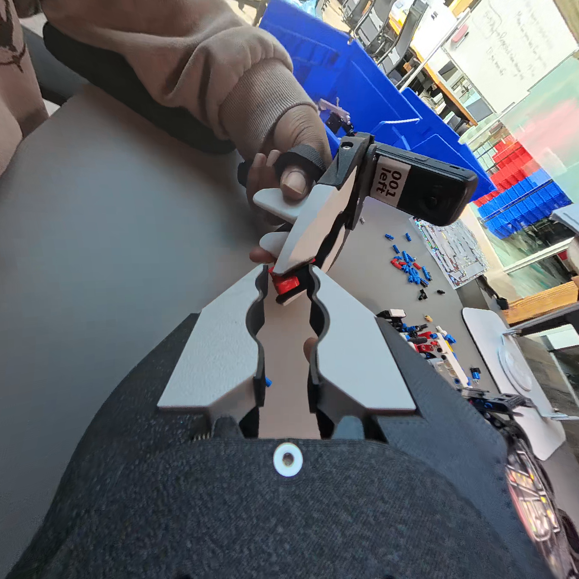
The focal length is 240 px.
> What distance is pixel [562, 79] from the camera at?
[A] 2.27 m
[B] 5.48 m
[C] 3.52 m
C
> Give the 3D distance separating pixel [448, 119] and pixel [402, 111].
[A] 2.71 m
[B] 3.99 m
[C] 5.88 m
B
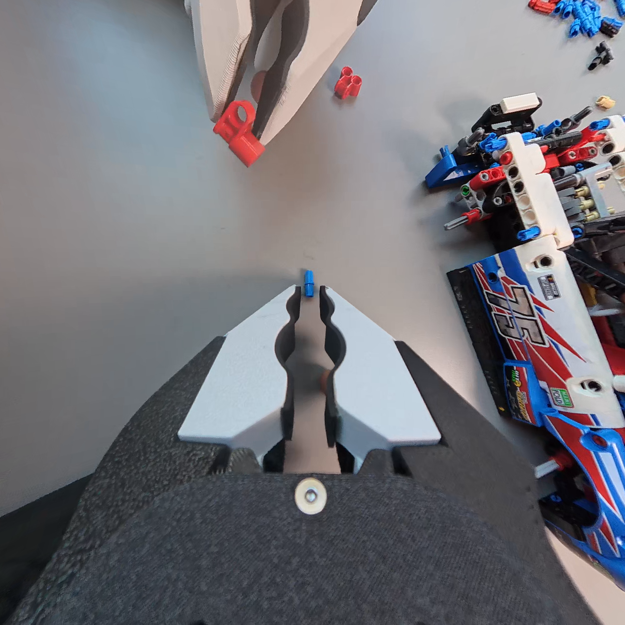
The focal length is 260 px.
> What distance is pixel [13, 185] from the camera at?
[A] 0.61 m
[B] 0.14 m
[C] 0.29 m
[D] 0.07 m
B
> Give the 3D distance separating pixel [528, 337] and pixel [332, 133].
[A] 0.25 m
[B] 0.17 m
B
